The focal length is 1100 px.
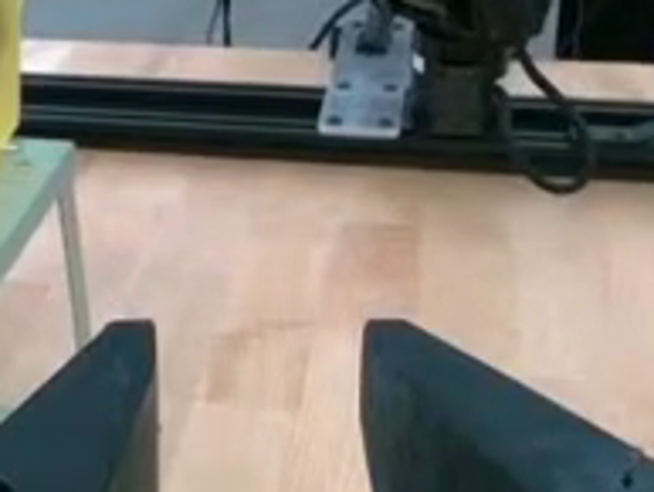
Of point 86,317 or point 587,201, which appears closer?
point 86,317

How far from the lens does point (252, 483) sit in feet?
1.486

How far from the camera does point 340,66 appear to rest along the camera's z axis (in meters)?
0.753

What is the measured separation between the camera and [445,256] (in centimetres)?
60.0

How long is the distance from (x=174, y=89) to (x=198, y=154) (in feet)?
0.229

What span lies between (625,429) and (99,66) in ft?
1.598

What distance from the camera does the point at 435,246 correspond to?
2.002 ft

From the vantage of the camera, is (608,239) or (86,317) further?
(608,239)

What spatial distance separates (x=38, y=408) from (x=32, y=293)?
0.498 meters

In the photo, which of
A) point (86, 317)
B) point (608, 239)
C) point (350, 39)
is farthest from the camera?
point (350, 39)

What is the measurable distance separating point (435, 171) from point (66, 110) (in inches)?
9.60

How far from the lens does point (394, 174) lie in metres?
0.676

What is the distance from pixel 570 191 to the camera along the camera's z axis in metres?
0.659

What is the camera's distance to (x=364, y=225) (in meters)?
0.626

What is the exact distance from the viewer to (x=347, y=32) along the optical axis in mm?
807

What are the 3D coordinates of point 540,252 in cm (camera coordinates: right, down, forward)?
(11.0, 0.3, 60.6)

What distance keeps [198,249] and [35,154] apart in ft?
0.670

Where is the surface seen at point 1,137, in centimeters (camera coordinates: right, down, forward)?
(-12.2, -4.0, 39.6)

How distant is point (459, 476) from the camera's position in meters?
0.085

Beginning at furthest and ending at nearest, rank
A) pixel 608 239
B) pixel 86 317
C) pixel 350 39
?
pixel 350 39 > pixel 608 239 > pixel 86 317

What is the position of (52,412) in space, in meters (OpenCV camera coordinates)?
(-0.021, 0.013, 0.082)

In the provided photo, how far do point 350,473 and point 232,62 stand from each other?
428mm
